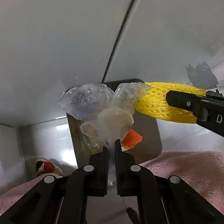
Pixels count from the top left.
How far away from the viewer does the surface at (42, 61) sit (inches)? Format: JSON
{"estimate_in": 5.2}
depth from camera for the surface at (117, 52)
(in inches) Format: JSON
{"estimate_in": 6.4}
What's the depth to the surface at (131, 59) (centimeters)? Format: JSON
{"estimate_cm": 18.9}
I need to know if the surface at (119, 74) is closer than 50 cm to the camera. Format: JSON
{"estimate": true}
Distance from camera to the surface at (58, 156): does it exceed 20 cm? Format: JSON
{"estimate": true}
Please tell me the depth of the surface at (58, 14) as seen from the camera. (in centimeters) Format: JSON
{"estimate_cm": 7.8}
